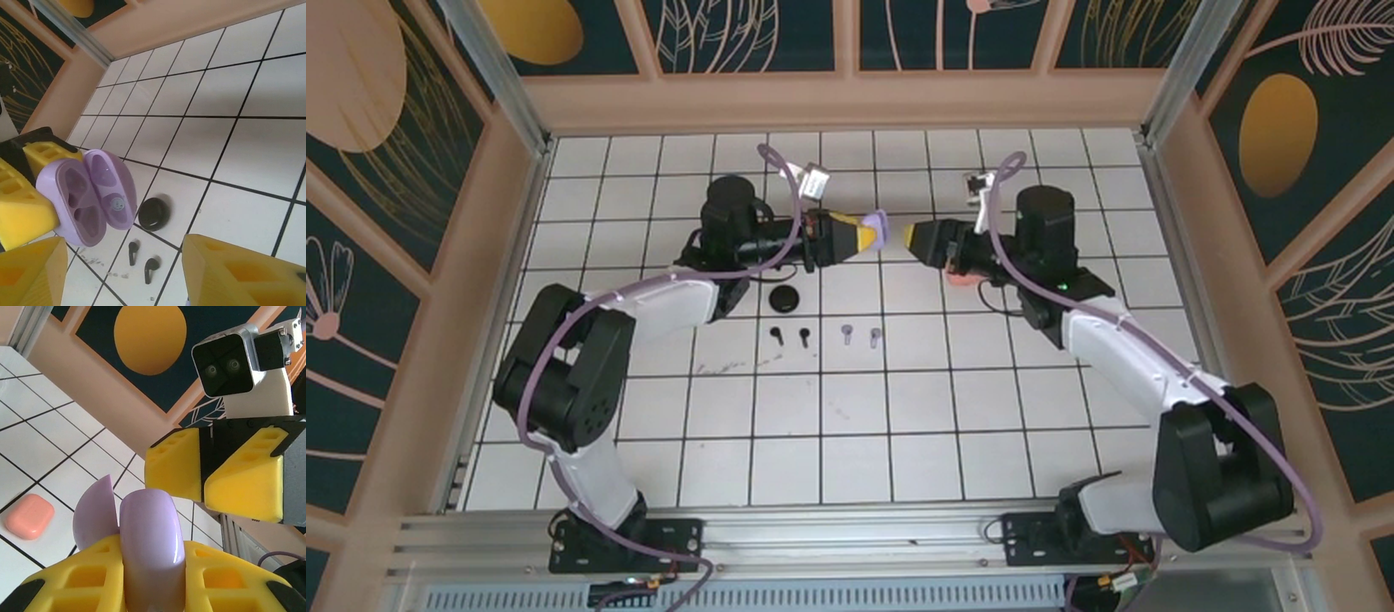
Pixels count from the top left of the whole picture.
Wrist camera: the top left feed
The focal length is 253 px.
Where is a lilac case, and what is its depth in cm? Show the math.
Pixel: (86, 197)
Endpoints: (56, 210), (132, 179)
Span in pixels = √((132 − 56)² + (210 − 179)²) = 82 px
Real span ≈ 4.4 cm
Depth = focal length × real span ÷ span in pixels = 253 × 4.4 ÷ 82 = 13.6 cm
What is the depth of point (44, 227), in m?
0.13
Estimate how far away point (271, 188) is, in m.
0.28
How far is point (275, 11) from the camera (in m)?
0.40
